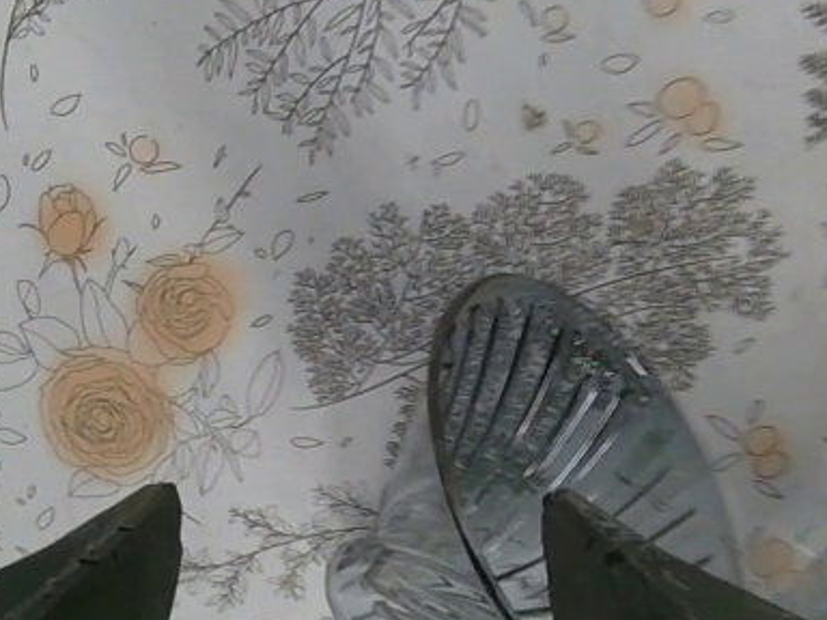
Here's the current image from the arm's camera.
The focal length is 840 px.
How far forward must the end effector still travel before its fingertips come level with the dripper at pixel (539, 451), in centimeters? Answer: 5.8cm ahead.
Estimate the left/right move needed to align the gripper with the dripper at pixel (539, 451). In centimeters, please. Answer: For the dripper at pixel (539, 451): 4.9cm to the right.
